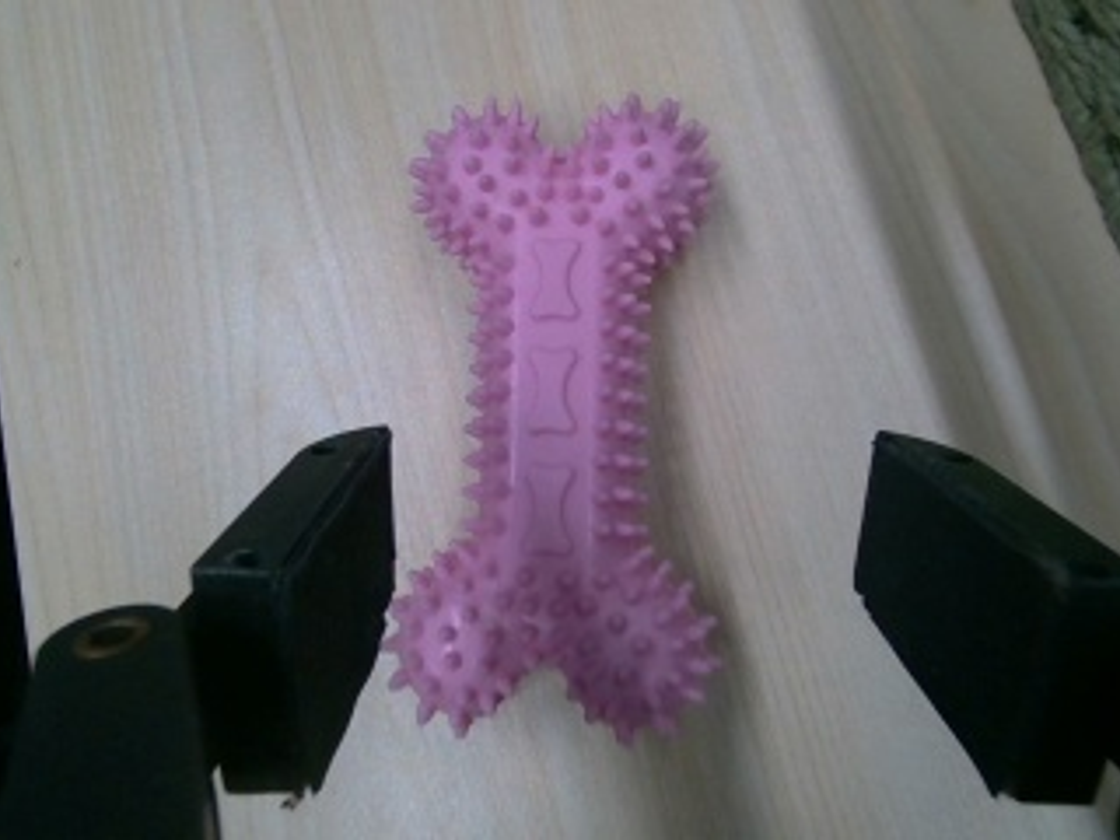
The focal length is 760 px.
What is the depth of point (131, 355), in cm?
17.5
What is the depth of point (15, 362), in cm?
17.8
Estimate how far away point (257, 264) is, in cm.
17.5
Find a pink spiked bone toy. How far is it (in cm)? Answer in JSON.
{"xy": [565, 222], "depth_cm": 14.1}
